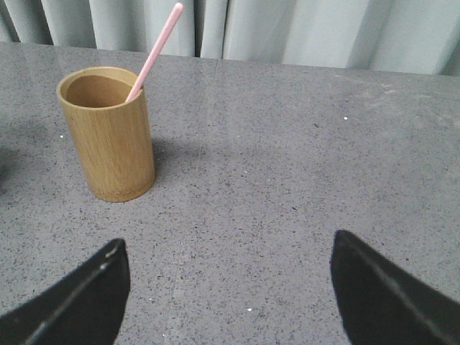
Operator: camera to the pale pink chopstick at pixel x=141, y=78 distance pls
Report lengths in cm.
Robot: 33.8 cm
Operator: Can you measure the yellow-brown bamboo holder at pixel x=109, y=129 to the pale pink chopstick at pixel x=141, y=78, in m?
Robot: 0.056 m
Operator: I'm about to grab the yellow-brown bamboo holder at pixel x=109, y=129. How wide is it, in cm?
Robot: 7.4 cm
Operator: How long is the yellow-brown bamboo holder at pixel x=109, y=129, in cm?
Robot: 14.7 cm
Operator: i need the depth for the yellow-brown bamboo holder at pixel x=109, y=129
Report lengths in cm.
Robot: 33.2 cm
